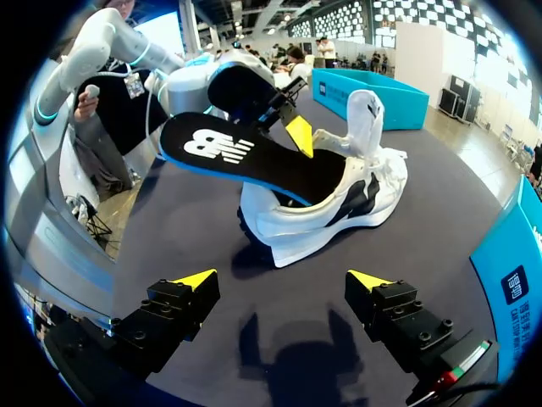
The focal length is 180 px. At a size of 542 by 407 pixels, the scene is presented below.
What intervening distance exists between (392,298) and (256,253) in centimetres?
19.4

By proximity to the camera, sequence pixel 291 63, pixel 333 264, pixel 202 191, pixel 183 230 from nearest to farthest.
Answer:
pixel 333 264, pixel 183 230, pixel 202 191, pixel 291 63

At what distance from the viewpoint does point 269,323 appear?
0.574ft

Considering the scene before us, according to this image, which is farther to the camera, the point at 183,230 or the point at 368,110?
the point at 183,230

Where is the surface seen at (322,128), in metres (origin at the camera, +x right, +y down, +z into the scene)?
(0.111, -0.225, 0.457)

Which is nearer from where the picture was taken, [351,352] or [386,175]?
[351,352]

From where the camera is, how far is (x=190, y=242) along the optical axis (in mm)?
257

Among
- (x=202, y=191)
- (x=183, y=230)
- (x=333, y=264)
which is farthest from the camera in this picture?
(x=202, y=191)

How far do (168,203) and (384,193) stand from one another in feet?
1.31

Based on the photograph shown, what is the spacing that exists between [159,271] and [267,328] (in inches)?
7.56

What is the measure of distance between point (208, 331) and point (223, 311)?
0.115 feet

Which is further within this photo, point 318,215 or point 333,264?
point 333,264

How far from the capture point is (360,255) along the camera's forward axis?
0.22 metres

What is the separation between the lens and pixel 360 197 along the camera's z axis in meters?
0.20

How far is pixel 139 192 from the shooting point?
37.3cm

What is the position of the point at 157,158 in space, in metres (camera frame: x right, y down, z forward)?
(-0.433, -0.174, 0.486)

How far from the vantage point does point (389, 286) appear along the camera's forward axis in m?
0.08

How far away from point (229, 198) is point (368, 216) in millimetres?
234

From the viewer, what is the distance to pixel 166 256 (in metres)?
0.24

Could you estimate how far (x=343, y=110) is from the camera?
18.71 inches

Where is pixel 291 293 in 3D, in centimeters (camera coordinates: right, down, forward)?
(1.1, 10.2, 19.7)

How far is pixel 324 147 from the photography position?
0.685 ft

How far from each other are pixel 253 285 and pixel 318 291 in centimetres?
8.1
